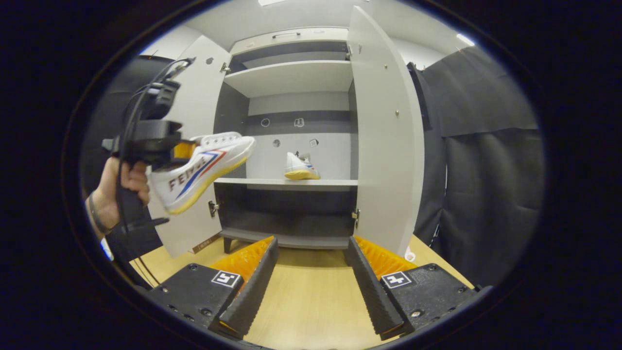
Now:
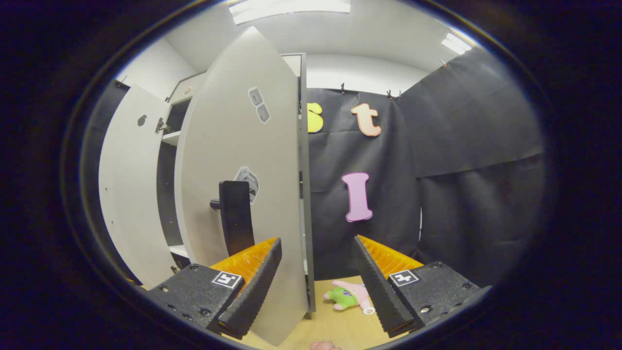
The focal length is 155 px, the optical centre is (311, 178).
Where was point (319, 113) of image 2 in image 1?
hidden
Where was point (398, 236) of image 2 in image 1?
[427, 190]
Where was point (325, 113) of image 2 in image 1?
hidden
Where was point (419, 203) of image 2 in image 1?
[445, 161]
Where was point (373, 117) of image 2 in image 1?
hidden
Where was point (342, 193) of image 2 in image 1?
hidden
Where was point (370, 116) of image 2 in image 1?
hidden
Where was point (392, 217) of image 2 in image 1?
hidden
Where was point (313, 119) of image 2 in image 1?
hidden
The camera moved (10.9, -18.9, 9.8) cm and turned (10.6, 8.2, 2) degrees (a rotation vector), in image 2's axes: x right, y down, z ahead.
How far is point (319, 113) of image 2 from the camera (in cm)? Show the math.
Same point in image 1: hidden, so can't triangulate
Depth by eye ≈ 89.4 cm
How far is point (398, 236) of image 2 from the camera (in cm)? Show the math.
Same point in image 1: (427, 190)
Lens distortion: too large to triangulate
Depth by eye ≈ 80.1 cm
